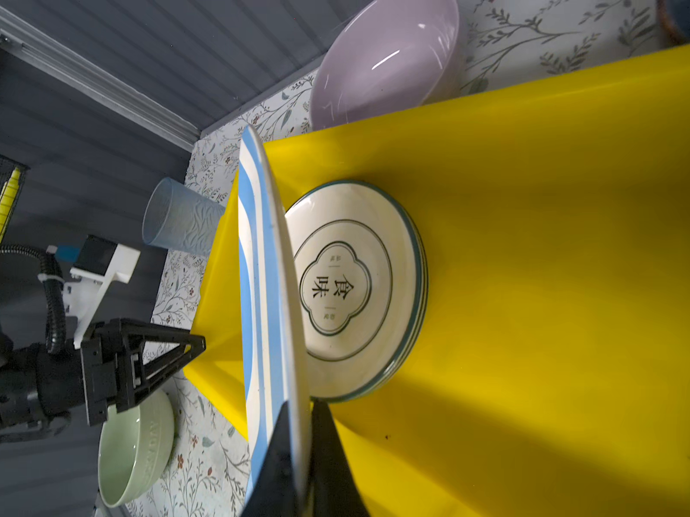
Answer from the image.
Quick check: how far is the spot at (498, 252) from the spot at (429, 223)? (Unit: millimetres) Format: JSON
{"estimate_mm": 60}

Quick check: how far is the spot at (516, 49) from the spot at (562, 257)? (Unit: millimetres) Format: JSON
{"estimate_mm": 178}

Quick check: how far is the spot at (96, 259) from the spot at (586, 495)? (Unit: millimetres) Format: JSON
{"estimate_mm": 400}

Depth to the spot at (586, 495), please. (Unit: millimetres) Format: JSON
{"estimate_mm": 184}

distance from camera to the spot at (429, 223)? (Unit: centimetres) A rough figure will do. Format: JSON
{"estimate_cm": 27}

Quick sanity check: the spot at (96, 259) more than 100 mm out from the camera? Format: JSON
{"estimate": true}

